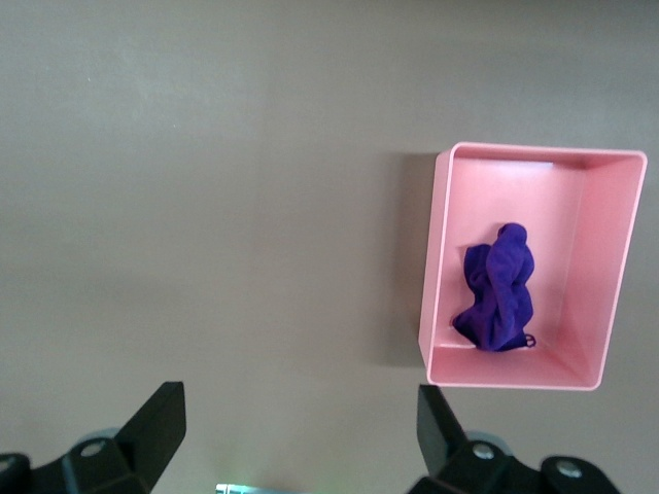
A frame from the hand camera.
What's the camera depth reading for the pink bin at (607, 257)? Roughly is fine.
528 millimeters
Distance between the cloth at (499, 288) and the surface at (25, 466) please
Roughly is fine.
543 millimeters
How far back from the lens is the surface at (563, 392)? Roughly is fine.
654 millimeters
